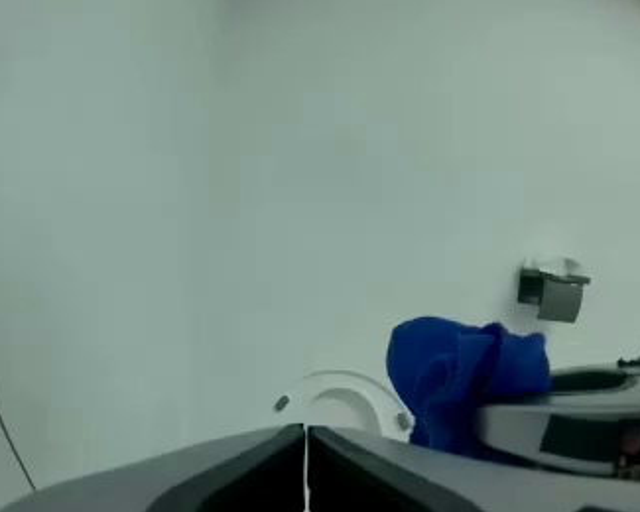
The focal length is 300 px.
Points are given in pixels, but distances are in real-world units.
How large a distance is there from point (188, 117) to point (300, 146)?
1.226 ft

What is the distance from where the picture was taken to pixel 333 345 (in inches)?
34.27

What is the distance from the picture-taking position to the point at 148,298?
2.536ft

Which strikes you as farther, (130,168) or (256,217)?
(256,217)

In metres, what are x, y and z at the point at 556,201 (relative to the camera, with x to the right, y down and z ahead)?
(0.715, -0.175, 0.775)

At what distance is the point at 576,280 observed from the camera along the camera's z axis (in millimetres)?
674

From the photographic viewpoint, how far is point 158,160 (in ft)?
2.506

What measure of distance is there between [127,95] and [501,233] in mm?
1074

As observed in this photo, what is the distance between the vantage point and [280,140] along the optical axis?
92.1cm

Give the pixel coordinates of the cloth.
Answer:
(461, 381)

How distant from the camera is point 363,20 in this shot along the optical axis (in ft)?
2.927

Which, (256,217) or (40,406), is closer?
(40,406)

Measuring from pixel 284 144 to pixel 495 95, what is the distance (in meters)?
0.687

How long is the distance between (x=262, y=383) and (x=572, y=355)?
39.36 inches

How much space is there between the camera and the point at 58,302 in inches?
19.33

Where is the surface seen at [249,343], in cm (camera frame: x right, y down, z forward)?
(-22.9, 28.3, 91.6)

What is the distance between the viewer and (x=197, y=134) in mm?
922

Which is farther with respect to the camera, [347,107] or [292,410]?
[347,107]
